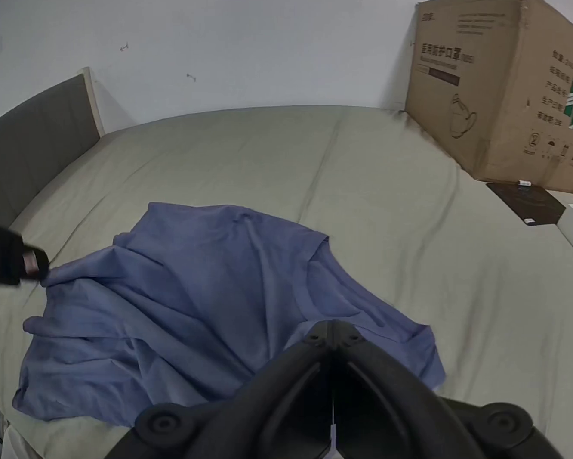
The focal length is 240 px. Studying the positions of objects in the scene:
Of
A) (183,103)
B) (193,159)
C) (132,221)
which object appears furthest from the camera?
(183,103)

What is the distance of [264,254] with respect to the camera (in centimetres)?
33.0

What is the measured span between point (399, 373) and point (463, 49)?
30.32 inches

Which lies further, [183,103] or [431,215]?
[183,103]

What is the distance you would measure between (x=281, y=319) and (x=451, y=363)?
0.633ft

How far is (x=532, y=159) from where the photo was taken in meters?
0.39

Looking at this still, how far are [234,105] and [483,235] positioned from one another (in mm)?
1015

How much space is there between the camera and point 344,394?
0.08 metres

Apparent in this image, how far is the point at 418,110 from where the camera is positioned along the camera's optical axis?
0.76 meters

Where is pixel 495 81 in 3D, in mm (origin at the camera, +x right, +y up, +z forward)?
(446, 336, 333)

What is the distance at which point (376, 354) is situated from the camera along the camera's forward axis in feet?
0.25

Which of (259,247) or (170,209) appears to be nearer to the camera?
(259,247)

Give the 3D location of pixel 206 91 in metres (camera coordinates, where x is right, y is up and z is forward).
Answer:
(-0.366, 0.582, 0.920)

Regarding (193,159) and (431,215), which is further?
(193,159)

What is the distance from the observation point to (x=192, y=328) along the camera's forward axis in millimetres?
248

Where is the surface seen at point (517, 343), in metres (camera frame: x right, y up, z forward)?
(0.272, -0.147, 0.182)

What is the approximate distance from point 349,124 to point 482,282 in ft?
2.05

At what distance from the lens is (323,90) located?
0.90 metres

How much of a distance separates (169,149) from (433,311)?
0.75 m

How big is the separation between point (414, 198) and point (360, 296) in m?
0.25

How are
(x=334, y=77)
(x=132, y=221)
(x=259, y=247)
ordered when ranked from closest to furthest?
(x=259, y=247), (x=132, y=221), (x=334, y=77)

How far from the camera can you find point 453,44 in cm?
45.4

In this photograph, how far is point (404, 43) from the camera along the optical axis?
714 millimetres
